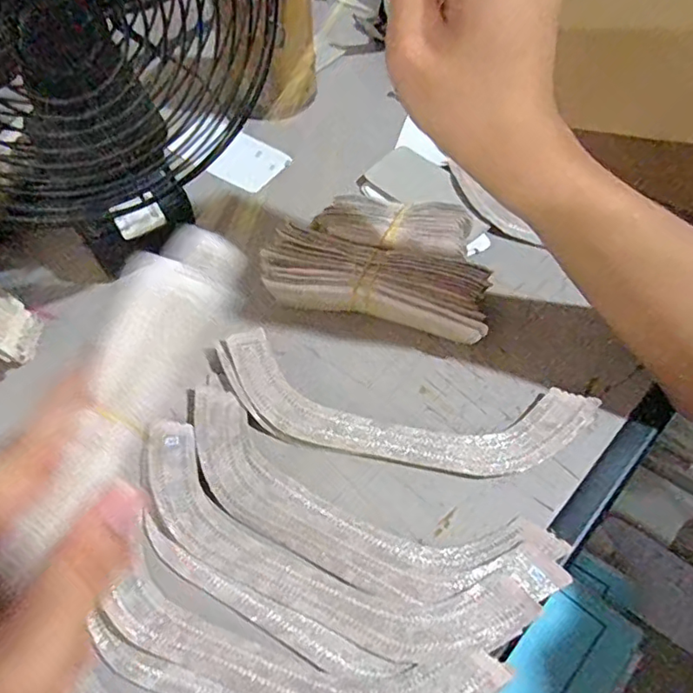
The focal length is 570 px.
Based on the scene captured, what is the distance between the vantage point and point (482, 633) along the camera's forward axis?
0.268 m

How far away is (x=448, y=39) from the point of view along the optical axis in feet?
0.760

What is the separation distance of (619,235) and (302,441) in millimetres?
197

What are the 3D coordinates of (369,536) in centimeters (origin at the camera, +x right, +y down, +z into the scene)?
(1.2, 10.0, 30.0)

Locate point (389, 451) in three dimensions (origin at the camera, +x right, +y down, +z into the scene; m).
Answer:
(0.024, 0.060, 0.325)

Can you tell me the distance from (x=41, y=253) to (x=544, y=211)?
1.153 feet

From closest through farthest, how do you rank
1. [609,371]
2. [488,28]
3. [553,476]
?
[488,28] → [553,476] → [609,371]

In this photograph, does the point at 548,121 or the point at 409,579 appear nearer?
the point at 548,121

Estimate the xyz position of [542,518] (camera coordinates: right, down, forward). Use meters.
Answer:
(0.104, 0.092, 0.305)

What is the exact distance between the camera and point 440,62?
23.4 centimetres

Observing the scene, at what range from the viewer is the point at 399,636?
271mm

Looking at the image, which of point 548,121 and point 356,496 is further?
point 356,496

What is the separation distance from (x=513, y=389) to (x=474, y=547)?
0.336 ft

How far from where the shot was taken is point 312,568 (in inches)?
11.42

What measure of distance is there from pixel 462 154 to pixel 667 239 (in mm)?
112

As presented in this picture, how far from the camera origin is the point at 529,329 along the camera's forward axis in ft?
1.220

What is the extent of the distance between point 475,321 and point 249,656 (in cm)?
21.5

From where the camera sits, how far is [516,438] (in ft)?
1.069

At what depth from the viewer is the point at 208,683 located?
0.264m

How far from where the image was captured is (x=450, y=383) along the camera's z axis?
0.354 m

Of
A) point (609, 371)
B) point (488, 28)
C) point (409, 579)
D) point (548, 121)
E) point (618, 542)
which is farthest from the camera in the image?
point (618, 542)

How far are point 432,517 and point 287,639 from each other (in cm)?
9.6

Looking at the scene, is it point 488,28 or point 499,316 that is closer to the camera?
point 488,28
